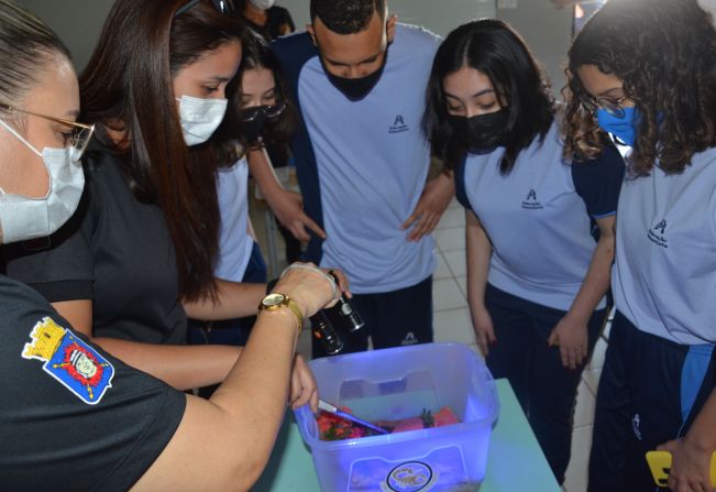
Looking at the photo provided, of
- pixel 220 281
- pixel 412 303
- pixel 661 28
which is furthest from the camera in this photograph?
pixel 412 303

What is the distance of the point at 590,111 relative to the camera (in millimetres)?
1438

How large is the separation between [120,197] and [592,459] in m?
1.41

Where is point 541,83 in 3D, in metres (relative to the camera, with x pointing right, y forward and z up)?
(0.50, 1.62, 0.44)

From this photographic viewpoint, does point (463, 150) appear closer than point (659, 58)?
No

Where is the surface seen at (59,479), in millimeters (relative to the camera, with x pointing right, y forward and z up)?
(-348, 696, -273)

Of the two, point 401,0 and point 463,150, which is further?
point 401,0

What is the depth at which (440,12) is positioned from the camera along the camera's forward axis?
17.5 feet

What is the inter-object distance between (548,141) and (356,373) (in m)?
0.80

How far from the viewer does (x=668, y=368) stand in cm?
136

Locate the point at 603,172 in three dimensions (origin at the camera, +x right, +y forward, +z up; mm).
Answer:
(618, 1501, 186)

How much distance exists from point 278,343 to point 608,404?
1.04m

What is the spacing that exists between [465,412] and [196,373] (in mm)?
606

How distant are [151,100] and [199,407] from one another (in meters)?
0.69

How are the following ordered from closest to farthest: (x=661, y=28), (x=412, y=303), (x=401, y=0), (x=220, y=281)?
(x=661, y=28) < (x=220, y=281) < (x=412, y=303) < (x=401, y=0)

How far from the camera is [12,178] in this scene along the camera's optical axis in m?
0.84

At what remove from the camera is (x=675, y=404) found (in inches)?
54.1

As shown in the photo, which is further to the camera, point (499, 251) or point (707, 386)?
point (499, 251)

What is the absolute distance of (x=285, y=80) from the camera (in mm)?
1854

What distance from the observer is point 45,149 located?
863mm

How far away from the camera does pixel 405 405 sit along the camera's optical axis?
140 cm

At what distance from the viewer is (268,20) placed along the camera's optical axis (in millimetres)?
4219

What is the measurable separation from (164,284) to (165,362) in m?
0.19
